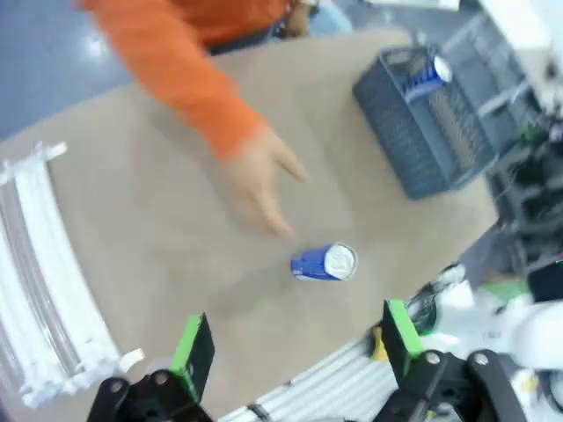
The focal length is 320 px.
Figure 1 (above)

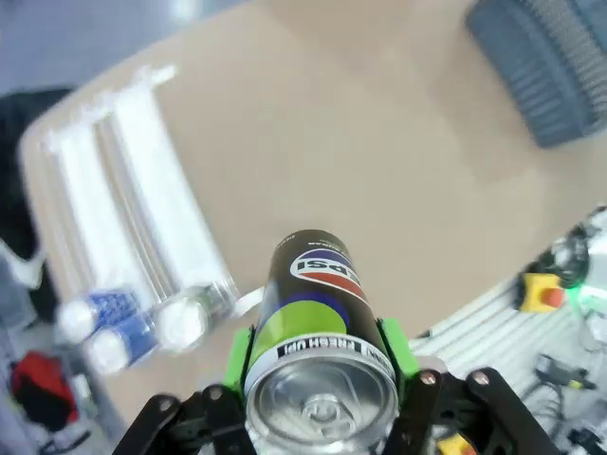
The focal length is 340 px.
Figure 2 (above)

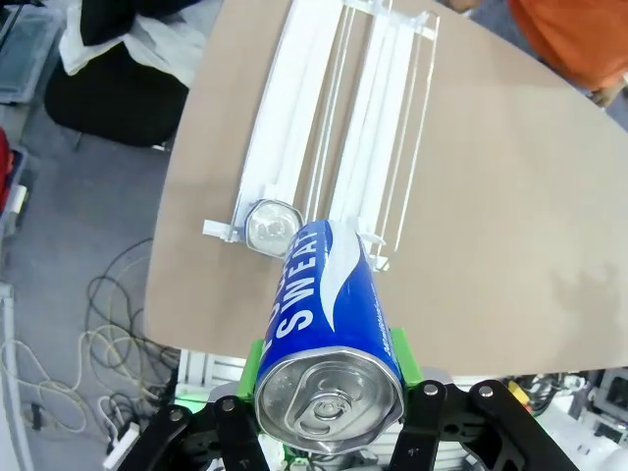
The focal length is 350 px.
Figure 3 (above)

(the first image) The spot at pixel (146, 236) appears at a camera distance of 18.3 in.
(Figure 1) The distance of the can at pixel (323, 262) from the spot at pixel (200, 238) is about 8.0 in.
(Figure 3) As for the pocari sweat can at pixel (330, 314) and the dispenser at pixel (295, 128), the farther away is the dispenser.
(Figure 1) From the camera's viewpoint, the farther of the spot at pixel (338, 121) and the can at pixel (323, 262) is the spot at pixel (338, 121).
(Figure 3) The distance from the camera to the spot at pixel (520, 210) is 21.1 in.
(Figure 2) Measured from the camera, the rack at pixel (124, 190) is 17.7 in away.
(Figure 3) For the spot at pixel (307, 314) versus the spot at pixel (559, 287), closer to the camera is the spot at pixel (307, 314).
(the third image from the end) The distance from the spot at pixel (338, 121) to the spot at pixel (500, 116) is 96.6 in.
